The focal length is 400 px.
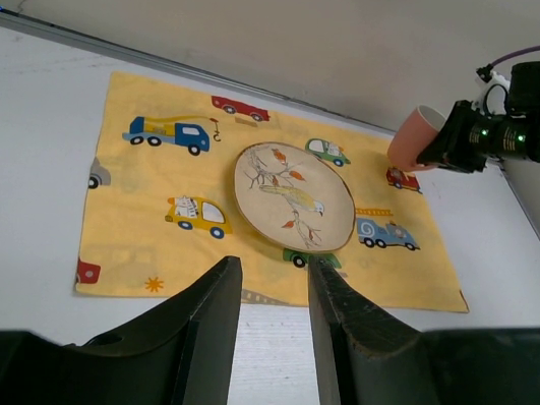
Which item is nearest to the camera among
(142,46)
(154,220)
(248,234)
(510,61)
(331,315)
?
(331,315)

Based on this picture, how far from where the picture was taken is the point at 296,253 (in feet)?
1.769

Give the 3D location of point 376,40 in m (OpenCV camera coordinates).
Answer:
(0.189, -0.287, 0.704)

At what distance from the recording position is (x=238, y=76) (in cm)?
73.9

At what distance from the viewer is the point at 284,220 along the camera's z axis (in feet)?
1.831

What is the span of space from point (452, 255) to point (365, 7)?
44.2 cm

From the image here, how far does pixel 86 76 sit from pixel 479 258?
713 millimetres

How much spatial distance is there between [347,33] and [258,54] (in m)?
0.157

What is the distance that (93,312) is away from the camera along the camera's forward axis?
39.9cm

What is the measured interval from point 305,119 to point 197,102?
0.205 metres

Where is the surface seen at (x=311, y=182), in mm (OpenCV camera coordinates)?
(66, -31, 625)

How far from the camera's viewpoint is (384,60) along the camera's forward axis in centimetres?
73.9

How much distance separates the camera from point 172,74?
673 mm

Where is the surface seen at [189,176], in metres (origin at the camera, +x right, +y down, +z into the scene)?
(-0.109, -0.035, 0.549)

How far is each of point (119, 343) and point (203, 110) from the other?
604 mm

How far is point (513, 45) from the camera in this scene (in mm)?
737

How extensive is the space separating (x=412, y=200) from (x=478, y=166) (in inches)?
5.76

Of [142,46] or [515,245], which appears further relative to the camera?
[515,245]

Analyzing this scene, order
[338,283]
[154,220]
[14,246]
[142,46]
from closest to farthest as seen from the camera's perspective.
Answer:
[338,283]
[14,246]
[154,220]
[142,46]

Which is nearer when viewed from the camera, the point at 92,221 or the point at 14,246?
the point at 14,246

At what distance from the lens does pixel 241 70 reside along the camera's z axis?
2.396ft

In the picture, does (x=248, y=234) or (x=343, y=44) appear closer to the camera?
(x=248, y=234)

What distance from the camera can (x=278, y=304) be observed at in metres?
0.483
